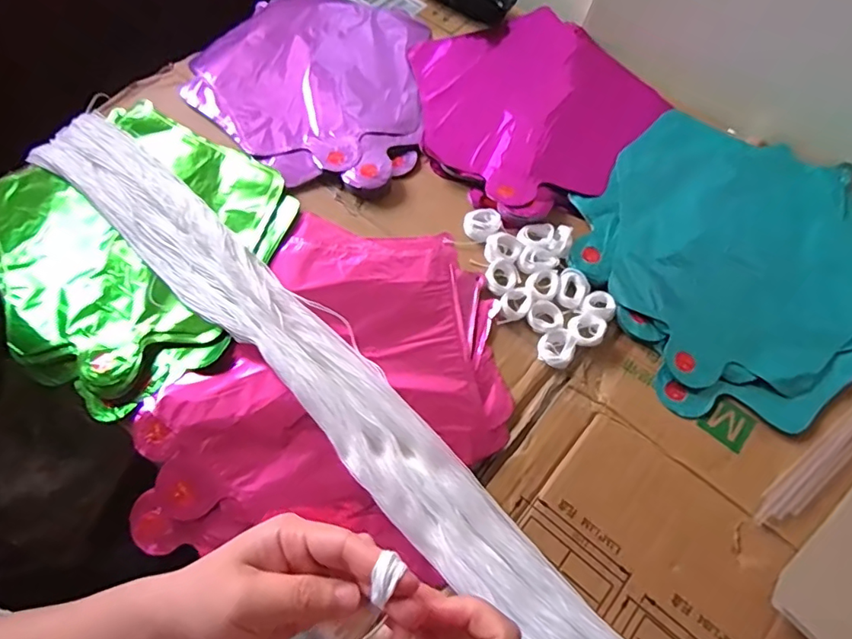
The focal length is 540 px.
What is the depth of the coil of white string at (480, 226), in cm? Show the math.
Edges: (462, 225), (503, 225)
Actual size ≈ 3.4 cm
Size in the image = 503 - 462 = 41 px
Depth = focal length × actual size / size in the image = 540 × 3.4 / 41 = 44.8 cm
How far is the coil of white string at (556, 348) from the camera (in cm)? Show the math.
Edges: (558, 327), (558, 369)
Actual size ≈ 3.2 cm
Size in the image = 369 - 327 = 42 px
Depth = focal length × actual size / size in the image = 540 × 3.2 / 42 = 41.1 cm
